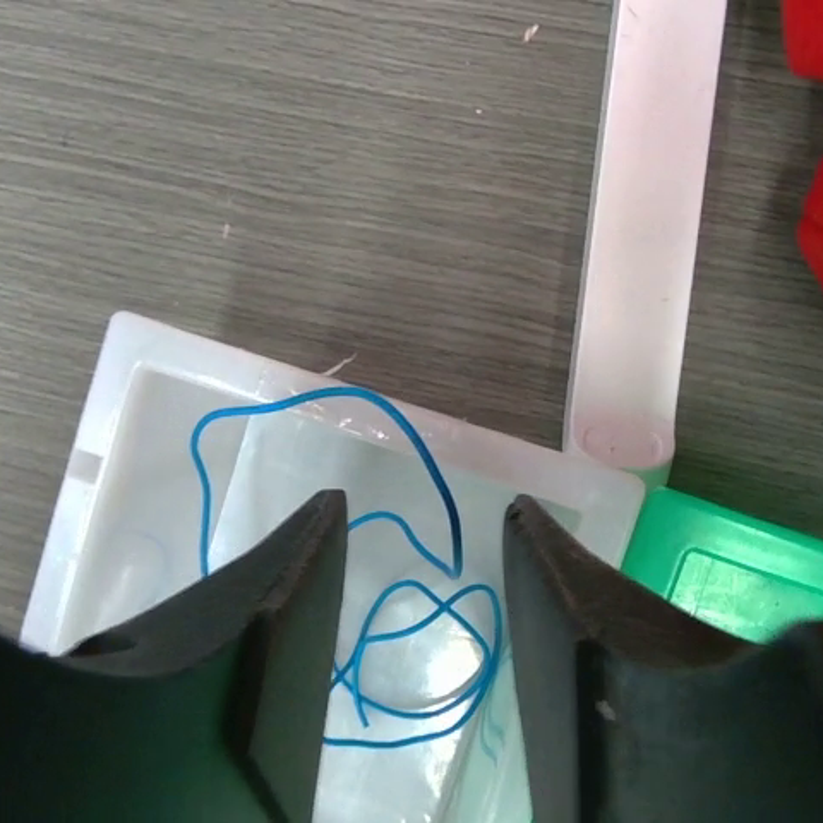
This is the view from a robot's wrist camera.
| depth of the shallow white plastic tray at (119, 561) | 17.4 cm |
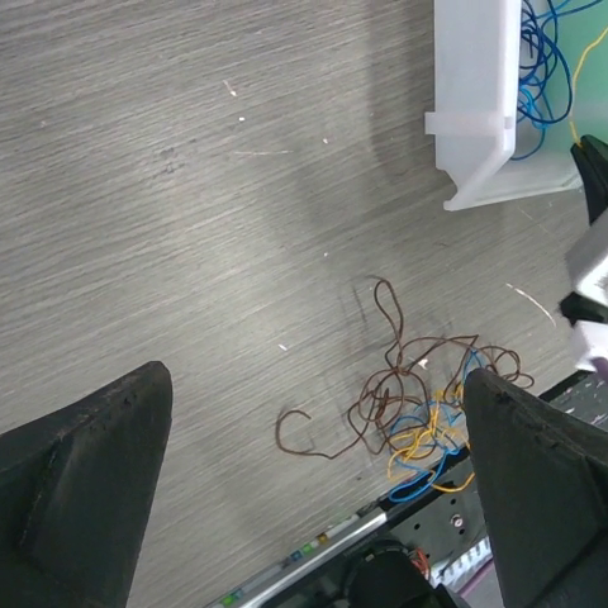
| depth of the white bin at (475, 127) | 32.0 cm |
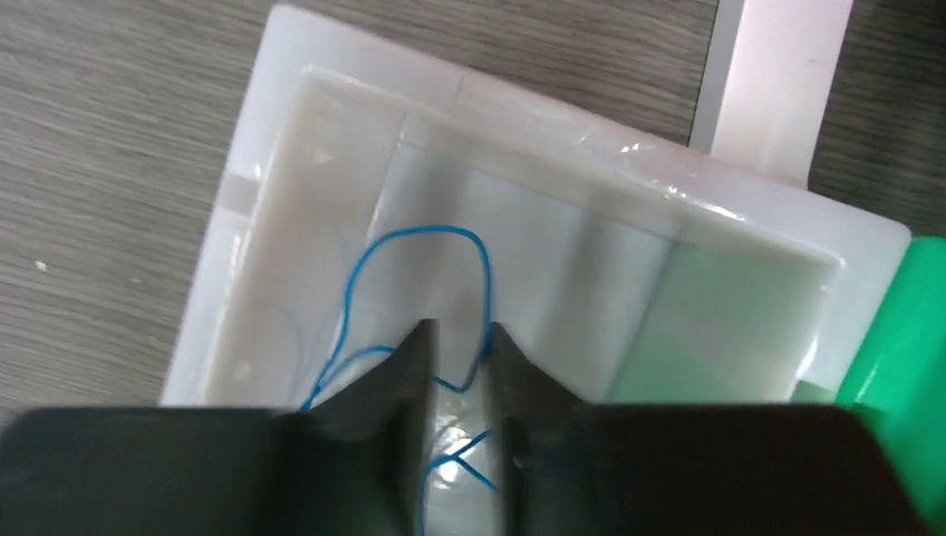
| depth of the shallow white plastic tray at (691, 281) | 13.7 cm |
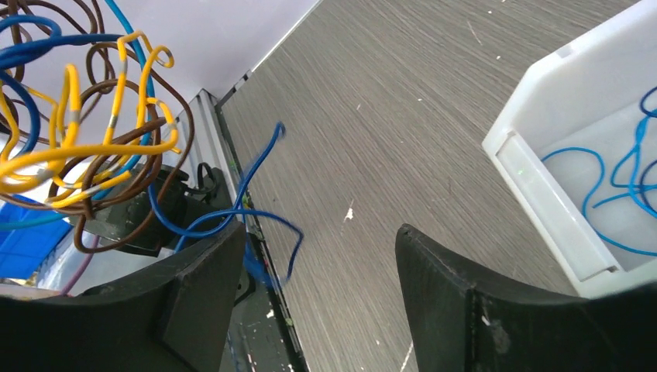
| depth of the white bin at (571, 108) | 20.6 cm |
